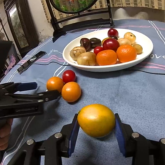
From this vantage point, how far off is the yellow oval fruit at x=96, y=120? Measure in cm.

9.4 cm.

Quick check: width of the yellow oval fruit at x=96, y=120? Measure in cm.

3.9 cm.

